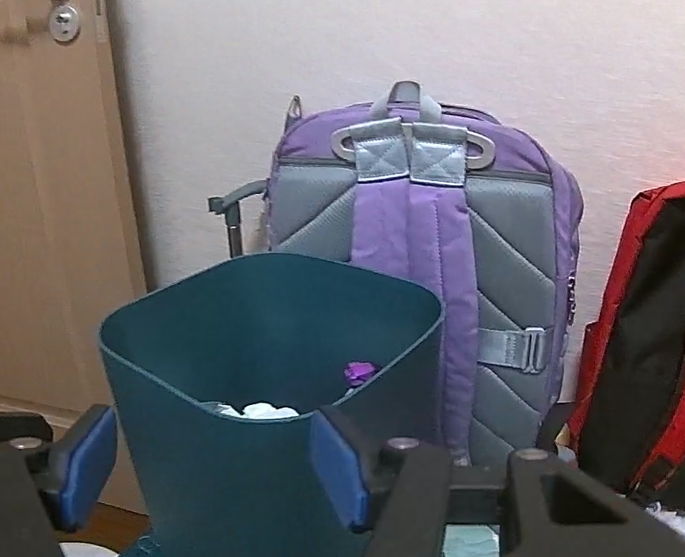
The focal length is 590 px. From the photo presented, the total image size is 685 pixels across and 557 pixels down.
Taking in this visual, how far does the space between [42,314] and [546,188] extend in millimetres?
828

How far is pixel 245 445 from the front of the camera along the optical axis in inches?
12.72

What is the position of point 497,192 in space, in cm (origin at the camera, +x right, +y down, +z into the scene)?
(13.4, -7.2, 48.9)

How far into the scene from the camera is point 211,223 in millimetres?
864

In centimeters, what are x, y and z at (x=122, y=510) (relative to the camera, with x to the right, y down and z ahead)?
(-43.4, 48.2, 108.2)

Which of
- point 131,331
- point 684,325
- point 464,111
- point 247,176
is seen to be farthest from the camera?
point 247,176

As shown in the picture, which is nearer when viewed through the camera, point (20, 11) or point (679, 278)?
point (679, 278)

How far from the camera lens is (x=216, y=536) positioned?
1.287 ft

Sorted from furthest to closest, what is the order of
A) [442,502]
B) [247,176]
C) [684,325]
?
[247,176] > [684,325] > [442,502]

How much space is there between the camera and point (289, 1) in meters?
0.676

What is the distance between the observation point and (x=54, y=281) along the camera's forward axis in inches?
34.75

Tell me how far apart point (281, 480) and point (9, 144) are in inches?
29.22

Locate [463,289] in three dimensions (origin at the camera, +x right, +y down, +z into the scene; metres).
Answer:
(0.104, 0.010, 0.496)

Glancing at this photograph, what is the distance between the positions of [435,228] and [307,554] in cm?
28.0

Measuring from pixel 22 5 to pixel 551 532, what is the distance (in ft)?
2.946

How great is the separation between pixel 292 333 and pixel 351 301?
0.076 metres

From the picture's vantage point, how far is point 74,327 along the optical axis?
3.002 ft

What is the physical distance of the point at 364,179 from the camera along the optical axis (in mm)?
522

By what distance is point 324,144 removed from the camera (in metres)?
0.543

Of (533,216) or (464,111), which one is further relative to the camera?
(464,111)

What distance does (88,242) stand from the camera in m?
0.837

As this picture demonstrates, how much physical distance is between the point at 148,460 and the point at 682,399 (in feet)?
1.642

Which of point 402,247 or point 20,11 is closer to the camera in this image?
point 402,247
